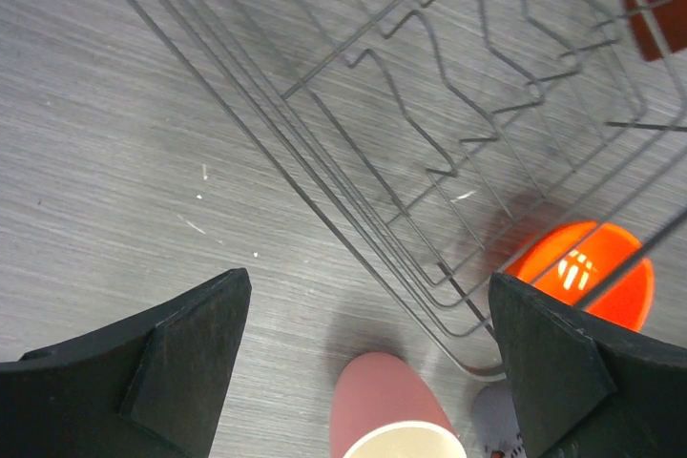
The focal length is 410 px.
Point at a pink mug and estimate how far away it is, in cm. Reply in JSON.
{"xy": [390, 422], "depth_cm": 23.9}
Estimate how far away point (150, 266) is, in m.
0.289
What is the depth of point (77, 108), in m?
0.260
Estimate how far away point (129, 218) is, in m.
0.280
